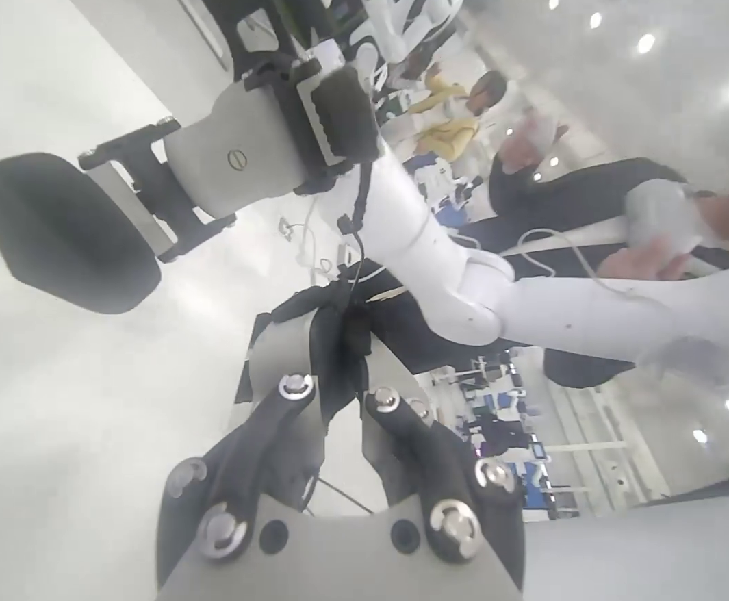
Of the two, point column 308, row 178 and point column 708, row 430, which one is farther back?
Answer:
point column 708, row 430
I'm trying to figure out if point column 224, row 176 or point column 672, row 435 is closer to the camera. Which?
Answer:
point column 224, row 176
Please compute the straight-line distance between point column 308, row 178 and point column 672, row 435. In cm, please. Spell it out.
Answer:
five hundred ninety-two centimetres
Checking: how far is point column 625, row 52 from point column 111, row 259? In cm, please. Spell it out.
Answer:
six hundred twenty-six centimetres
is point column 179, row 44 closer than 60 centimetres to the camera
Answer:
no
